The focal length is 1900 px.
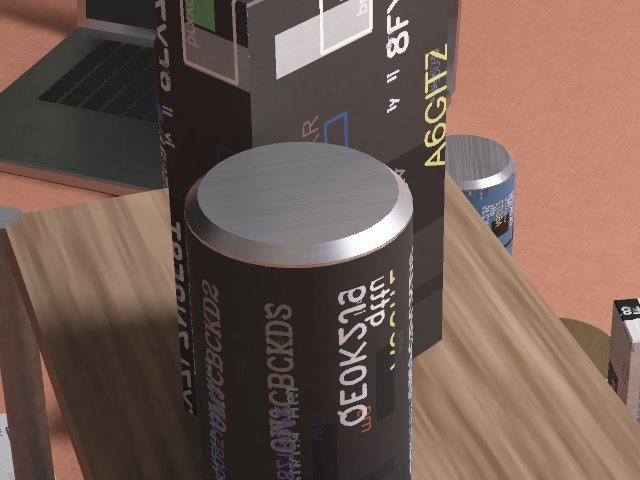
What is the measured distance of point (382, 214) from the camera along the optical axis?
53.5 cm

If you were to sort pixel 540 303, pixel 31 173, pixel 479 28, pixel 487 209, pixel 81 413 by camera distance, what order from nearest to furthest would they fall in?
pixel 81 413, pixel 540 303, pixel 487 209, pixel 31 173, pixel 479 28

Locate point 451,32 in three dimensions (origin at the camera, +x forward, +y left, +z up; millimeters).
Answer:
(1472, -102, 160)

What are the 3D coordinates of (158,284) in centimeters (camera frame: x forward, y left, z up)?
(72.9, 6.2, -1.7)

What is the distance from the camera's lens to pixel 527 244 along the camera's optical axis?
1.321 metres

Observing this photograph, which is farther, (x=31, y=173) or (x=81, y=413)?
(x=31, y=173)

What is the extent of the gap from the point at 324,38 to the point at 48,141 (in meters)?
0.878

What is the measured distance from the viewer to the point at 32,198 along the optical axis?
54.60 inches

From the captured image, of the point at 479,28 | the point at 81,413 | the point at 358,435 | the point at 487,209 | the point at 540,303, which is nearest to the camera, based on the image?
the point at 358,435

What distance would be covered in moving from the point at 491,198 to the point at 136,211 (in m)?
0.427

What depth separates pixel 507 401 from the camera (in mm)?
662

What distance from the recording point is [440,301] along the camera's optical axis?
2.240 ft

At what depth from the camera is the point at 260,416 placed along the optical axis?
55.2cm

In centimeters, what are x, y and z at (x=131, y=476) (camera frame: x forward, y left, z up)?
(63.1, 6.2, -7.8)

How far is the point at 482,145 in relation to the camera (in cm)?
119.2

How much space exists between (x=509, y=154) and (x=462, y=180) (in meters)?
0.044

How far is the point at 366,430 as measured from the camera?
559mm

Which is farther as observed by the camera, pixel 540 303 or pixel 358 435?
pixel 540 303

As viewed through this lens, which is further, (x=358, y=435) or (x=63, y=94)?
(x=63, y=94)

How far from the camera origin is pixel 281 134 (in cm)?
58.2

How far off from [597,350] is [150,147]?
42.2 cm

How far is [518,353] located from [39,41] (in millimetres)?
992

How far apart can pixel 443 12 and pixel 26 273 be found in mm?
211
